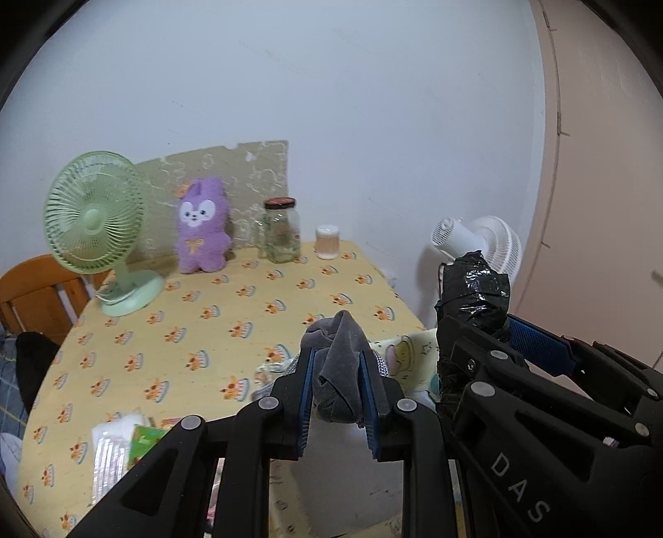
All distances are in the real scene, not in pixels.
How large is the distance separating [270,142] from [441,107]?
515 mm

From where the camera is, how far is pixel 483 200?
785 millimetres

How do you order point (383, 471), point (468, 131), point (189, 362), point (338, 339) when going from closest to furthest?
point (338, 339) → point (383, 471) → point (189, 362) → point (468, 131)

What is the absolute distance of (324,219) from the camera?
0.675 meters

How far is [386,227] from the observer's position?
73.9 centimetres

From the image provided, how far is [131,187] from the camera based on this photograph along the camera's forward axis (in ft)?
0.994

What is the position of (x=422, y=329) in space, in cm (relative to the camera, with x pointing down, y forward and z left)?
(6.4, 38.9, -14.1)

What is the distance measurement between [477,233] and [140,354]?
870 mm

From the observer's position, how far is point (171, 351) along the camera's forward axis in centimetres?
32.3

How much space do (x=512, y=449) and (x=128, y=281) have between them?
2.045ft

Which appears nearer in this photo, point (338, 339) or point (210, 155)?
point (338, 339)

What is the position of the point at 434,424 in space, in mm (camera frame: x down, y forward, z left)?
(39, 63, -29)

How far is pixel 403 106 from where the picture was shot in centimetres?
55.4

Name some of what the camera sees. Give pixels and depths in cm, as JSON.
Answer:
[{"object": "table", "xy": [216, 298], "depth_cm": 44.8}]

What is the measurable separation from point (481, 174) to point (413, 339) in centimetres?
80.3

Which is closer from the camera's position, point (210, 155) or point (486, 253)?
point (210, 155)

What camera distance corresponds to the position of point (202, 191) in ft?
1.653

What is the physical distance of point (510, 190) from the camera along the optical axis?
2.604 ft
